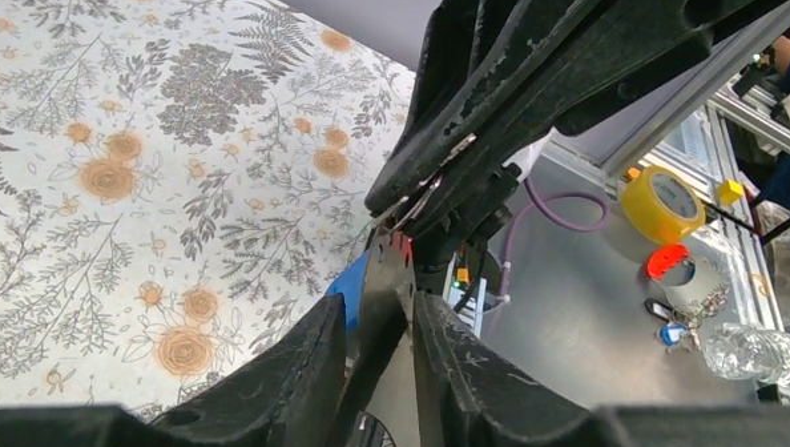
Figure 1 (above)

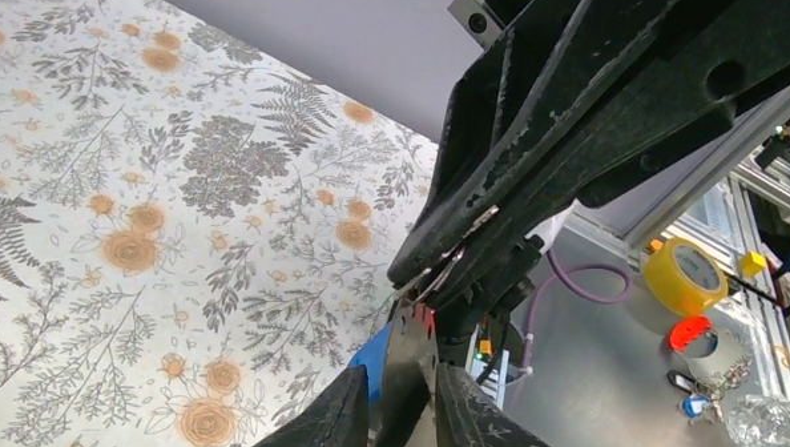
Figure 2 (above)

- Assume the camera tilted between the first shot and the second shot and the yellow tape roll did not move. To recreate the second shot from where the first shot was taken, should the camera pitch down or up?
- up
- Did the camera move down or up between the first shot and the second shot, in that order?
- up
